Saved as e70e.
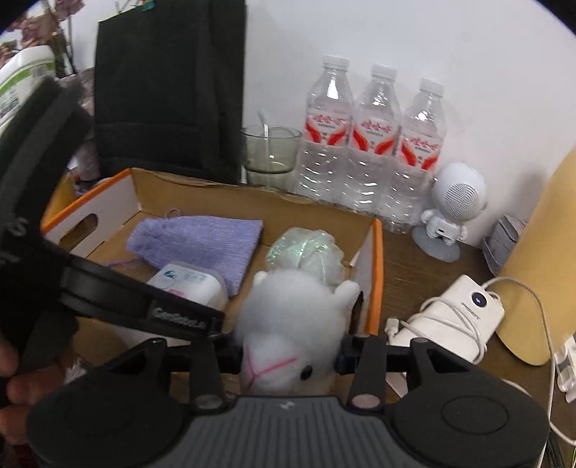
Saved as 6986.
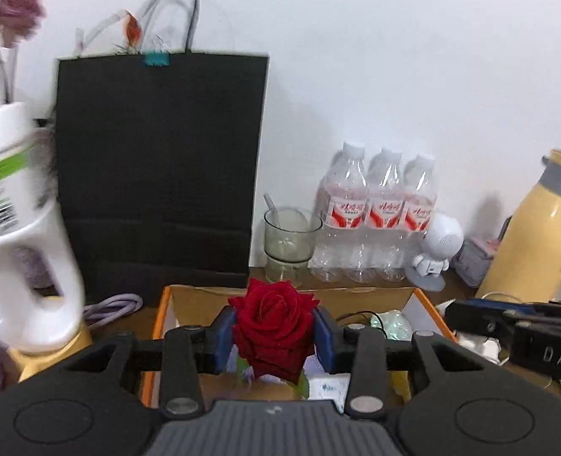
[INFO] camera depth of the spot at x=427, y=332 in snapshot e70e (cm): 19.7
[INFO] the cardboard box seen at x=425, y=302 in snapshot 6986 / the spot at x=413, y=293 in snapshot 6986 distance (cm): 2.8
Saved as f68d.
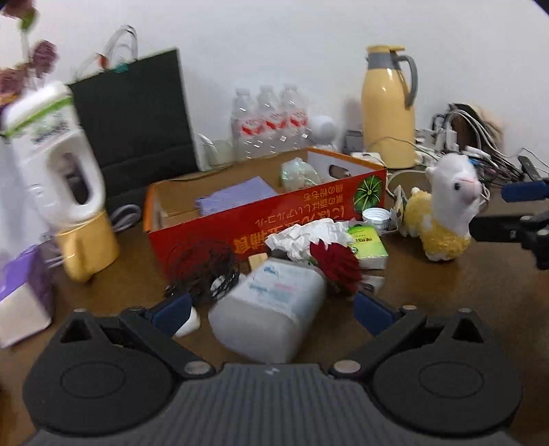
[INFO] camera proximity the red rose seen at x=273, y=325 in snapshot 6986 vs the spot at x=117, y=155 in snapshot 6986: red rose seen at x=273, y=325 in snapshot 6986
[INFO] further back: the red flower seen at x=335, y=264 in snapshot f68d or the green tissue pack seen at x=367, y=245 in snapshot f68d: green tissue pack
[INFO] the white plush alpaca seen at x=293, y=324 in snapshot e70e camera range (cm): 9.3
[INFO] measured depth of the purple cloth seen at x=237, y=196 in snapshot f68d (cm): 44.9
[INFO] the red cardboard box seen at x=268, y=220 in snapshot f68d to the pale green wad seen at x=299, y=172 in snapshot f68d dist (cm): 19.8
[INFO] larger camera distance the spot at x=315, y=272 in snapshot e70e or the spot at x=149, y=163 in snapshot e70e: spot at x=149, y=163 in snapshot e70e
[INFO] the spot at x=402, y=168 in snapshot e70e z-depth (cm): 31.0
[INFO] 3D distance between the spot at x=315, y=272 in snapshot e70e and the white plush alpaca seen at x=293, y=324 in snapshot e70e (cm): 13.2
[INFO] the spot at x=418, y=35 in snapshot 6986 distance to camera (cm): 37.8
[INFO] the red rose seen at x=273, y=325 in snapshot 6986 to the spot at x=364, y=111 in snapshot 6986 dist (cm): 39.3
